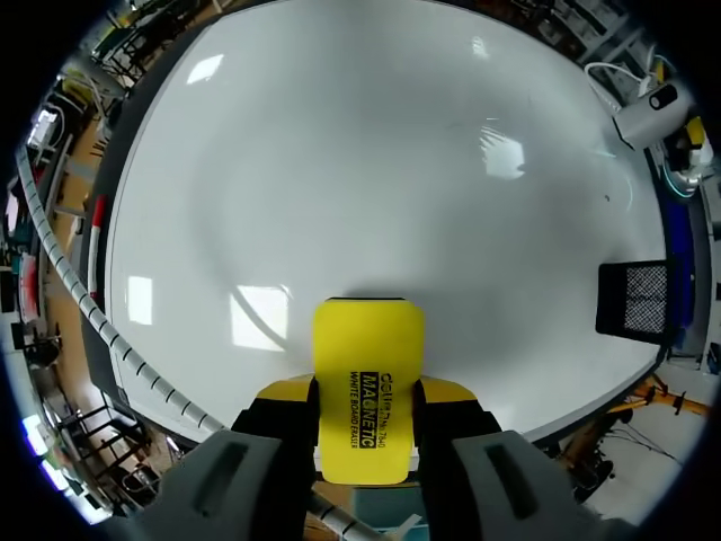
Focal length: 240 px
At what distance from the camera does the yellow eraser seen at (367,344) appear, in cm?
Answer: ~9.8 centimeters
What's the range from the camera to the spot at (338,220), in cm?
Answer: ~14.6 centimeters
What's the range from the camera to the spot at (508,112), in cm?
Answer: ~15.4 centimeters
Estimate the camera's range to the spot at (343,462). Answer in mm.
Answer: ~92 millimeters
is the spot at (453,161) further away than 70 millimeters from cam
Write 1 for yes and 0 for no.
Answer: 1
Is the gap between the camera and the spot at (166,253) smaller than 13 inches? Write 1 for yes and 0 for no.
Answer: 1
